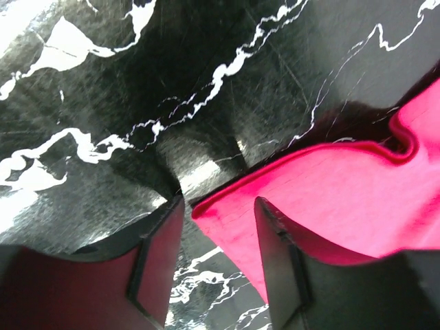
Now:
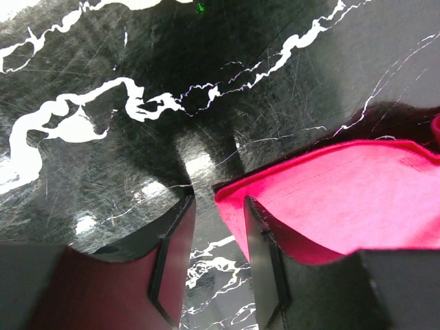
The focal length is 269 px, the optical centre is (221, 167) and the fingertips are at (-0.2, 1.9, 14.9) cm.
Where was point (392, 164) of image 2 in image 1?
[363, 161]
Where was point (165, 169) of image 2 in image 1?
[130, 200]
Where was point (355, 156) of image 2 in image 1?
[322, 158]
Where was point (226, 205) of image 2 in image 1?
[203, 220]
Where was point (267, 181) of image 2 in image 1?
[239, 192]
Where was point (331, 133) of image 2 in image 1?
[285, 145]
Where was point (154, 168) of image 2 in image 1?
[119, 201]
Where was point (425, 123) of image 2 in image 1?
[380, 121]
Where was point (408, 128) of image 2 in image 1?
[363, 127]
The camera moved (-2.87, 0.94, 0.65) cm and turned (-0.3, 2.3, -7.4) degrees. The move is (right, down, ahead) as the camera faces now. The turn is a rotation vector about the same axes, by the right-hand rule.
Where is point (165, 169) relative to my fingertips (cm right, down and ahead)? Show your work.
Match in image 1: (130, 200)
Lens distortion: small
With the camera's turn undone = (130, 200) rotated by (0.3, -2.3, 7.4) degrees = (114, 186)
Disparity in x = 114 - 165 = -51 px
Pixels from centre = 114 - 221 = -107 px
Depth = (focal length * move right - pixels from centre * move ahead) / disparity = (269 * (-2.87) - (-107) * 0.65) / (-51) = (-772.03 - (-69.55)) / (-51) = -702.48 / (-51) = 13.8 cm
Right of the camera = (x - centre x) * depth / focal length = (165 - 221) * 13.8 / 269 = -2.9 cm
Down from the camera = (y - centre y) * depth / focal length = (169 - 167) * 13.8 / 269 = 0.1 cm
From the fingertips = (right, down, depth) - fingertips = (-2.9, 0.1, 13.8) - (-0.2, 1.9, 14.9) = (-2.7, -1.8, -1.1) cm
Would the fingertips close on that exact spot? no
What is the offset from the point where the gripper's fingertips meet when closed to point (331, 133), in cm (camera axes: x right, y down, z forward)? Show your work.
Match in image 1: (285, 145)
Lens distortion: small
With the camera's turn undone = (285, 145) rotated by (0.3, -2.3, 7.4) degrees = (276, 151)
Disparity in x = 276 - 331 = -55 px
Pixels from centre = 276 - 221 = 55 px
Depth = (focal length * move right - pixels from centre * move ahead) / disparity = (269 * (-2.87) - 55 * 0.65) / (-55) = (-772.03 - 35.75) / (-55) = -807.78 / (-55) = 14.7 cm
Right of the camera = (x - centre x) * depth / focal length = (331 - 221) * 14.7 / 269 = 6.0 cm
Down from the camera = (y - centre y) * depth / focal length = (133 - 167) * 14.7 / 269 = -1.9 cm
From the fingertips = (right, down, depth) - fingertips = (6.0, -1.9, 14.7) - (-0.2, 1.9, 14.9) = (6.2, -3.8, -0.2) cm
Would the fingertips close on that exact spot? no
